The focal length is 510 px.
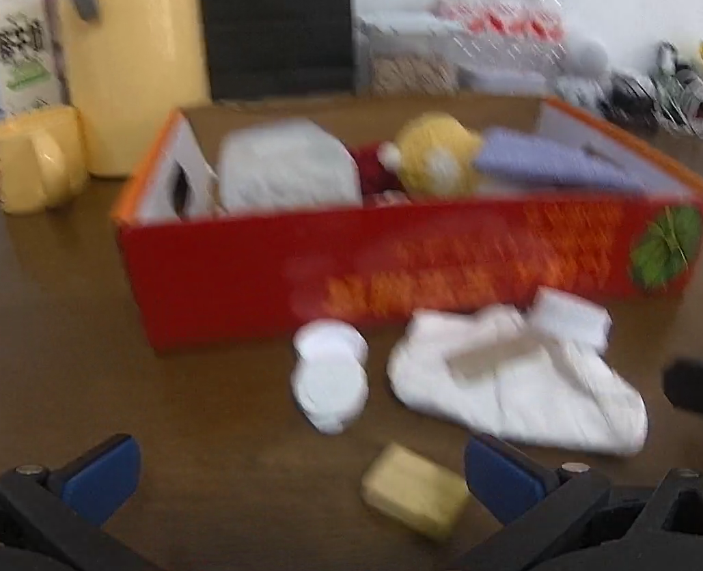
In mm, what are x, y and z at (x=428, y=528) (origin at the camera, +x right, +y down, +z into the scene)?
(27, 80, 153)

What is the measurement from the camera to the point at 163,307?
0.218 meters

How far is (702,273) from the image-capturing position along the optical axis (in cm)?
30.8

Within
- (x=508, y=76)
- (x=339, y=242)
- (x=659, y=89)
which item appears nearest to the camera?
(x=339, y=242)

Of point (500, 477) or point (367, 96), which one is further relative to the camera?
point (367, 96)

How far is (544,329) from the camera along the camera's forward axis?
224mm

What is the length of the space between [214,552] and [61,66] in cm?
54.7

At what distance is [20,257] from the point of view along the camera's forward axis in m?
0.321

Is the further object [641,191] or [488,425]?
[641,191]

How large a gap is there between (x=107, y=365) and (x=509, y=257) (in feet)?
0.661

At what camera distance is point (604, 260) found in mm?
250

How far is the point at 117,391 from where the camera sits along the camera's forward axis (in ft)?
0.696

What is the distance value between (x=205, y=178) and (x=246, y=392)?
0.747ft

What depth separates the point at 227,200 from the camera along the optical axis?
23.8cm

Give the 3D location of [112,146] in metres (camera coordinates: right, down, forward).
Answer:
(-0.219, -0.133, 0.425)

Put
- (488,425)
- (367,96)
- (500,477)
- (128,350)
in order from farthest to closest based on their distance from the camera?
(367,96)
(128,350)
(488,425)
(500,477)

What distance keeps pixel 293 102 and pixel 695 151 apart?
58.0cm

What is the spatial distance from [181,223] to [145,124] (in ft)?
0.930

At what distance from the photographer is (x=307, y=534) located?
0.158 m

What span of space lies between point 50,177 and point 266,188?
0.753ft

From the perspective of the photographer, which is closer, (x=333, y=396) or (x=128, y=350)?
(x=333, y=396)

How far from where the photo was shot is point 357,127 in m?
0.416

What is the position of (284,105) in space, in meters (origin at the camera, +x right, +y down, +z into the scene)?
(-0.052, -0.146, 0.393)
